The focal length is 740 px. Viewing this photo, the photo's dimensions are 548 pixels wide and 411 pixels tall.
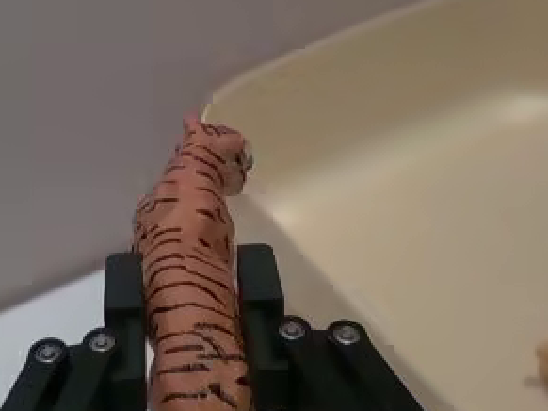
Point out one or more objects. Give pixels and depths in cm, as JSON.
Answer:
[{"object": "orange striped tiger toy", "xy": [191, 289], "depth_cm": 16.5}]

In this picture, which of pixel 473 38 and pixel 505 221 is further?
pixel 473 38

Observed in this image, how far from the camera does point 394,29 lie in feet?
1.315

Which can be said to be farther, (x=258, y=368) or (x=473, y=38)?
(x=473, y=38)

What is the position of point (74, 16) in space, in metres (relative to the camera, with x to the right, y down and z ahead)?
(-0.085, -0.081, 0.304)

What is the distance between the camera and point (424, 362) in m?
0.316

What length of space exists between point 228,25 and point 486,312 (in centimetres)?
17.1

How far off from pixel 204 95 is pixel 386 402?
0.791ft

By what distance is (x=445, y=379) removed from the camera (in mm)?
310

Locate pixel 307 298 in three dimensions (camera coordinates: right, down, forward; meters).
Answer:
(0.012, 0.034, 0.287)

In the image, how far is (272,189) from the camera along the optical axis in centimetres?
38.6

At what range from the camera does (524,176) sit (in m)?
0.409

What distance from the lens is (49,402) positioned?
14.5 cm

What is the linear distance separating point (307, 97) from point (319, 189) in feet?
0.163

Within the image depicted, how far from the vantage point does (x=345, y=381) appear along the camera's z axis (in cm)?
15.5

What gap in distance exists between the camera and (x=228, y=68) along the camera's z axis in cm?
36.5

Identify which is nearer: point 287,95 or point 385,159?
point 287,95

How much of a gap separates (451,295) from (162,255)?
0.205 m
